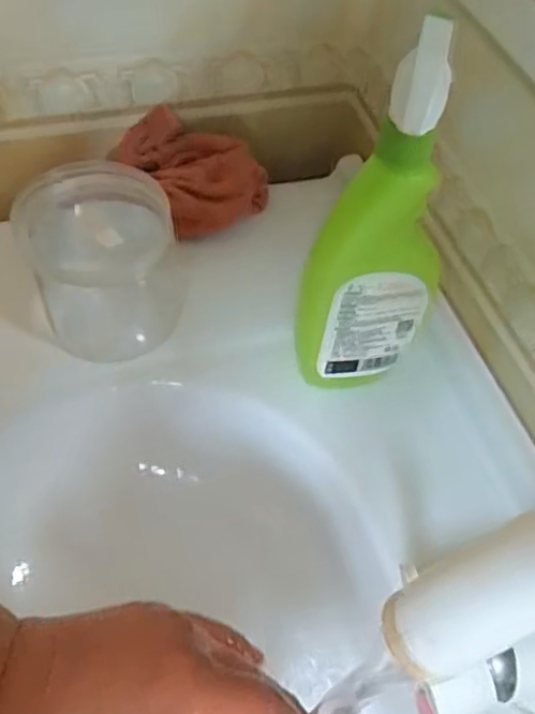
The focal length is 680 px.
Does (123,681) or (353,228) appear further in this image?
(353,228)

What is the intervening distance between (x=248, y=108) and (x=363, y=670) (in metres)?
0.482

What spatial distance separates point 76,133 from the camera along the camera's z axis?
0.582 m

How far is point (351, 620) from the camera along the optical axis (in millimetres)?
503

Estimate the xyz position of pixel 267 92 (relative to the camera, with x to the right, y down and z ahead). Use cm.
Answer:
(0.0, -24.1, 61.6)

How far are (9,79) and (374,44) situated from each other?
0.302 metres

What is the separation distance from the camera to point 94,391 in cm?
49.5

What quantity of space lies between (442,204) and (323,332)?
15.3cm

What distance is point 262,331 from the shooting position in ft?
1.749

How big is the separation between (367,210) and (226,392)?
7.18 inches

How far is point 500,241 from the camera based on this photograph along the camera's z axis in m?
0.479

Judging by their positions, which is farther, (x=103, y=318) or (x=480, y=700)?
(x=103, y=318)

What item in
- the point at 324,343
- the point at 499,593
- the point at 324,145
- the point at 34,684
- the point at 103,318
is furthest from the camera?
the point at 324,145

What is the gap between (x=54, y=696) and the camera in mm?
253

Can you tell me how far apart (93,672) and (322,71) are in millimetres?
519

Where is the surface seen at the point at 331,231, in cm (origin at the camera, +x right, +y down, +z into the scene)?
(3.8, -7.5, 40.3)

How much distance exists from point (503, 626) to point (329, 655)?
407 millimetres

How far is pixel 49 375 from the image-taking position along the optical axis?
49.4 cm

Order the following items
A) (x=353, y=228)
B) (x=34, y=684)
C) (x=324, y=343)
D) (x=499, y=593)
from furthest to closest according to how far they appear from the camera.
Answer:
(x=324, y=343), (x=353, y=228), (x=34, y=684), (x=499, y=593)

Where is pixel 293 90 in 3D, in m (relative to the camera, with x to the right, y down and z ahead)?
(0.023, -0.243, 0.616)

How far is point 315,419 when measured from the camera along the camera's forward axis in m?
0.531

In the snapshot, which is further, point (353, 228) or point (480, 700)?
point (353, 228)

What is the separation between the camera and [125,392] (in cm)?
49.9
